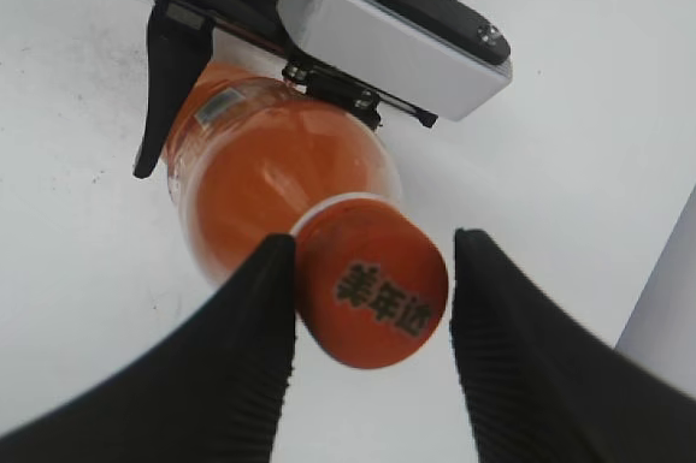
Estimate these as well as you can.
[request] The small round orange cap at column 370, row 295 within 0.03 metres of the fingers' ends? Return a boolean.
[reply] True
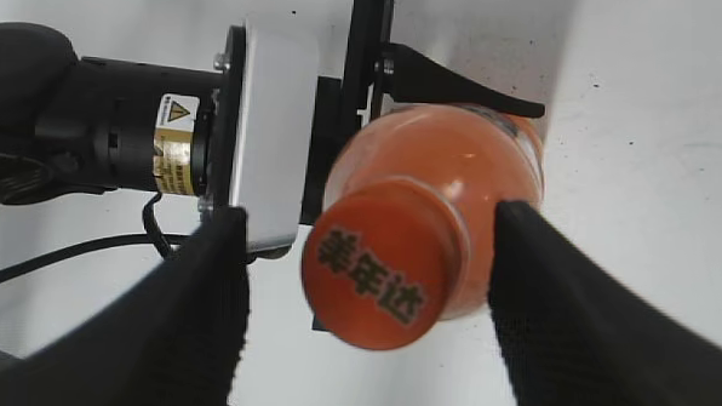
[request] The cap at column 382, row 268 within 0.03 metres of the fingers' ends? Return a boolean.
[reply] True
